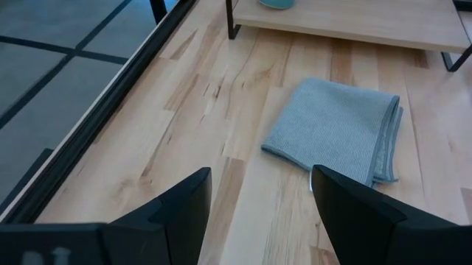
the black frame rail near column 26, row 209 left/right of gripper:
left
the black frame rail near column 26, row 209 distance from lens:
0.278 metres
gripper-frame up/down to the black frame rail near column 26, row 209:
0.122 metres down
